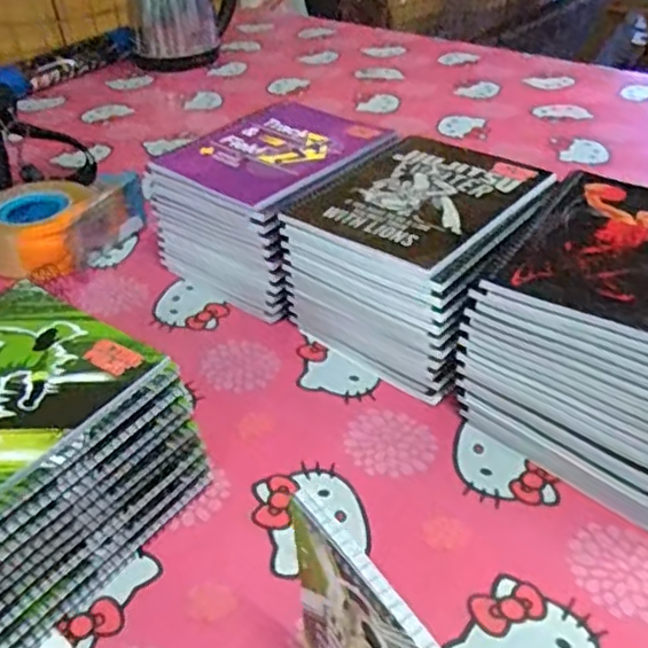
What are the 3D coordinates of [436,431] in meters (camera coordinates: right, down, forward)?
(0.083, 0.079, 0.546)

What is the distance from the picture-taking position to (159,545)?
47.8cm

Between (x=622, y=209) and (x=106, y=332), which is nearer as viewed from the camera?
(x=106, y=332)

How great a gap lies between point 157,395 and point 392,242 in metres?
0.204

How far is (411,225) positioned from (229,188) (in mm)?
196

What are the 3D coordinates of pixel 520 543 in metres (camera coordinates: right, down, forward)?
(0.123, 0.137, 0.471)

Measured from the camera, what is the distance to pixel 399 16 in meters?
2.081

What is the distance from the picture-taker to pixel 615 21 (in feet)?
6.775

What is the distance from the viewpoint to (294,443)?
1.783 feet

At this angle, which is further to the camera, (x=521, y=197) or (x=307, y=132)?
(x=307, y=132)

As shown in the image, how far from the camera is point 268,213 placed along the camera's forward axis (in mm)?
593

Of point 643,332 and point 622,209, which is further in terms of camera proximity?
point 622,209

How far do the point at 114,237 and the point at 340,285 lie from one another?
29.2 cm

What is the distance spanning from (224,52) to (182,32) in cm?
8.2

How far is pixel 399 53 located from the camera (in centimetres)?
126.4

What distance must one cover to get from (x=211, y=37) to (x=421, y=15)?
106.9 centimetres

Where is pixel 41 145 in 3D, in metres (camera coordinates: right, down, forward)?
(-0.369, -0.234, 0.929)

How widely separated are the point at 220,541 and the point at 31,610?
11.6 cm

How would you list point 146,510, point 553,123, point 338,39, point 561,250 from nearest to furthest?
point 146,510 → point 561,250 → point 553,123 → point 338,39

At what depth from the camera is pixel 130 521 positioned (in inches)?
18.21

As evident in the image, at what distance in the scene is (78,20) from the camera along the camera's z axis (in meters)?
1.382

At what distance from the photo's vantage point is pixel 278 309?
649mm

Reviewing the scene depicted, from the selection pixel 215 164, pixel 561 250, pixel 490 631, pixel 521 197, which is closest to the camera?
pixel 490 631
